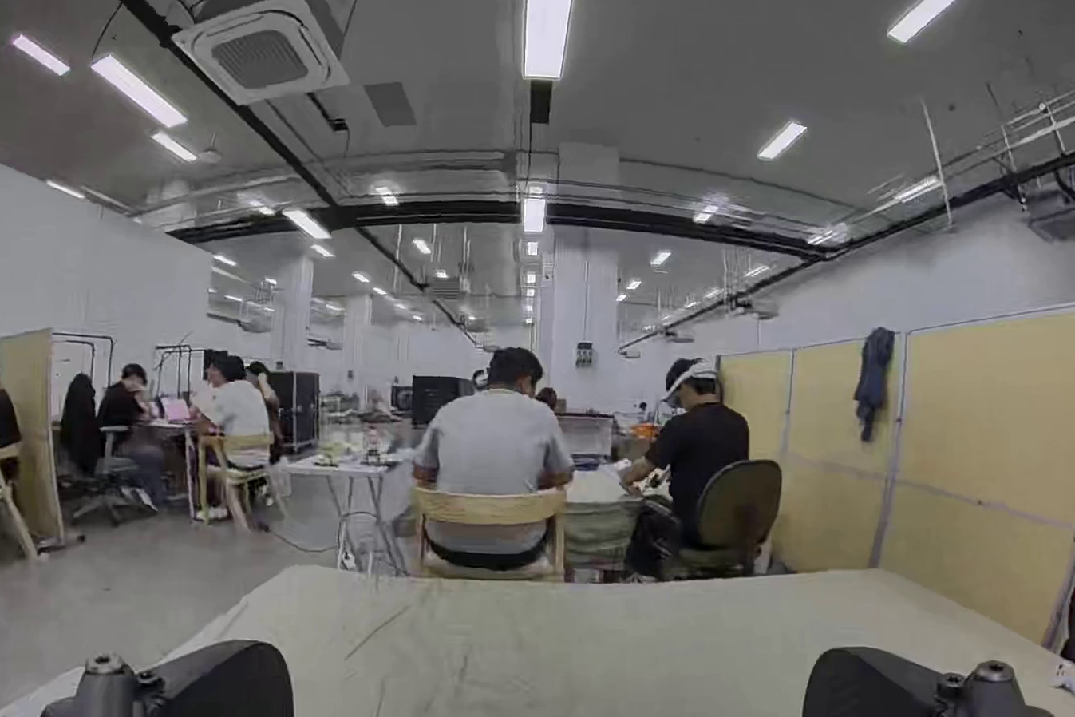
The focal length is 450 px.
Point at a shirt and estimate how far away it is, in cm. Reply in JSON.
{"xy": [703, 440], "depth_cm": 184.1}
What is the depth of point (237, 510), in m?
2.694
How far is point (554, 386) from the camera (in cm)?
683.0
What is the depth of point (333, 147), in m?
6.237
